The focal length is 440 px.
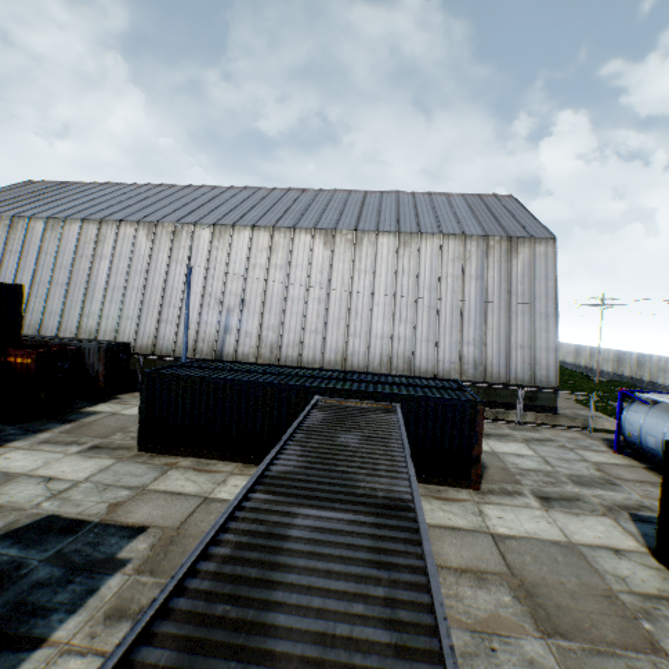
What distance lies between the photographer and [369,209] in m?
35.1

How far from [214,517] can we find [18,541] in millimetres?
4357

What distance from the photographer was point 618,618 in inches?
352

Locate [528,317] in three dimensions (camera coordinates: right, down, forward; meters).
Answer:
(12.15, -1.14, 28.14)

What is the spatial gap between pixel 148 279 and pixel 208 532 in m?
29.0

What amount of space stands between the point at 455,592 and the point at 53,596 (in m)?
7.80

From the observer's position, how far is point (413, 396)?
15195 mm

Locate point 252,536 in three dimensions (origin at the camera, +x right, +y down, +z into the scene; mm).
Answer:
(-962, 2344, 5169)

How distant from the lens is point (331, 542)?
5.22 m

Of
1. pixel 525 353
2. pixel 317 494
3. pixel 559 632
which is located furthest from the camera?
pixel 525 353

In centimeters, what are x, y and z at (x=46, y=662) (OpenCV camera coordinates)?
(-437, 496, 668)

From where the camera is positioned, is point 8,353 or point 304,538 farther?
point 8,353

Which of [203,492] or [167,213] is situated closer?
[203,492]

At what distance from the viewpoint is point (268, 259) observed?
30237 millimetres

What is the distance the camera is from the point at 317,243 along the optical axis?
30227mm

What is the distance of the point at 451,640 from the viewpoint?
3618mm

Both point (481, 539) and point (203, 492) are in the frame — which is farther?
point (203, 492)

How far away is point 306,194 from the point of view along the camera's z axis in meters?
39.7

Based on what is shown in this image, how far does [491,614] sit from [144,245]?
100 feet

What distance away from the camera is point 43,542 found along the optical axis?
9.85 m

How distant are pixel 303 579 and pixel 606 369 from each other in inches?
2416

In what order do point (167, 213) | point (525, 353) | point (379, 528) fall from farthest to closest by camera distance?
point (167, 213), point (525, 353), point (379, 528)

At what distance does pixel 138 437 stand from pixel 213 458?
2.93m
